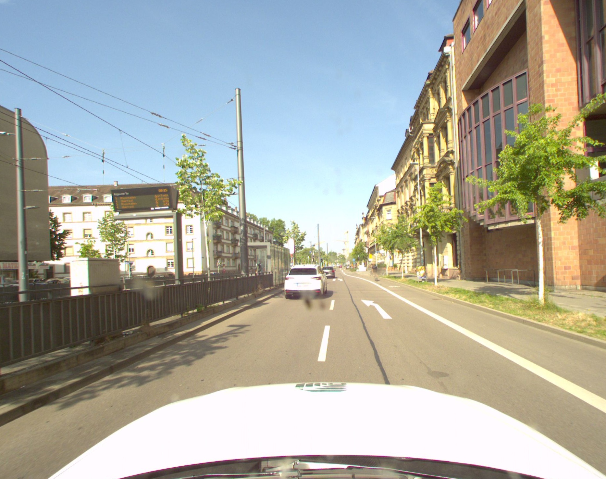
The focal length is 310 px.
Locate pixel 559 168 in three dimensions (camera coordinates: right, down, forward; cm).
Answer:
(693, -188, 835)

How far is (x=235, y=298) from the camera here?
1244 cm

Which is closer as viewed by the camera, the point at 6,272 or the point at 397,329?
the point at 397,329

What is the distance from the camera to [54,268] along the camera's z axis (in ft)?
199

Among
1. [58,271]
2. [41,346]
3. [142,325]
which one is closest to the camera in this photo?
[41,346]

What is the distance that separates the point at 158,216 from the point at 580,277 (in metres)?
15.6

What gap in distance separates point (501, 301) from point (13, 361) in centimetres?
1231

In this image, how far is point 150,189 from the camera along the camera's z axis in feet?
27.7

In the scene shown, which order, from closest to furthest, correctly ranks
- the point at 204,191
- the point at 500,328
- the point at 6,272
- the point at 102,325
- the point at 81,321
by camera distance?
the point at 81,321, the point at 102,325, the point at 500,328, the point at 204,191, the point at 6,272

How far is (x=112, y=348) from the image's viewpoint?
211 inches

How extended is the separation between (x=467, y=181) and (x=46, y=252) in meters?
46.3

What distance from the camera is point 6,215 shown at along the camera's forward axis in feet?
115

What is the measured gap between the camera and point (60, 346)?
4.55 m

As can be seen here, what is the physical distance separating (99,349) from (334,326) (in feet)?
15.7

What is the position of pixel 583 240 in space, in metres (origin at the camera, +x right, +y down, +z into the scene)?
(11.21, 0.06, 12.10)

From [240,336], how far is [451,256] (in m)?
22.1

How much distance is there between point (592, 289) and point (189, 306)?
47.9ft

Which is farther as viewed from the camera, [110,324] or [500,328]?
[500,328]

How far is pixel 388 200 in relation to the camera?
62.9 meters

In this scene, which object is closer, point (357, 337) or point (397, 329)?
point (357, 337)

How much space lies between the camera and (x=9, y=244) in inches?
1375

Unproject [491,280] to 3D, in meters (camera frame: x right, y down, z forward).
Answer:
(12.13, 2.59, 19.55)

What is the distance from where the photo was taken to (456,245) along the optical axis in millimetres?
23654
